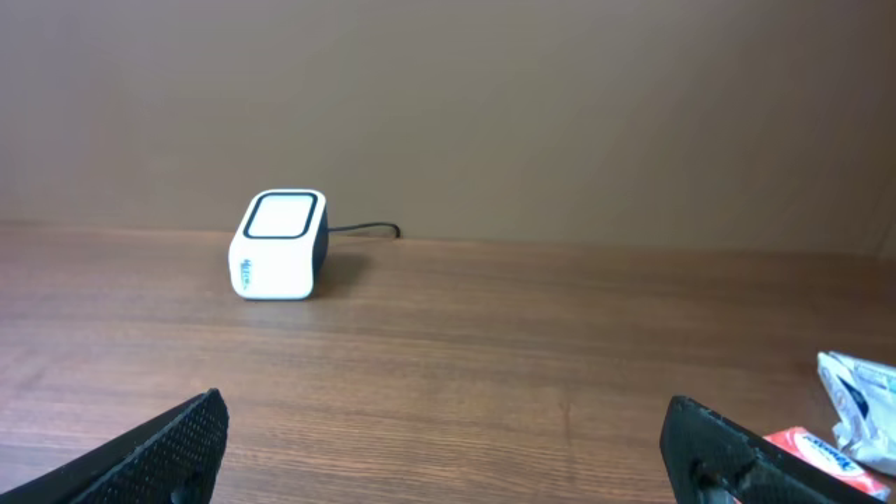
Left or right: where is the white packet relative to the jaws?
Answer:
right
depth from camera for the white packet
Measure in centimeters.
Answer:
34.8
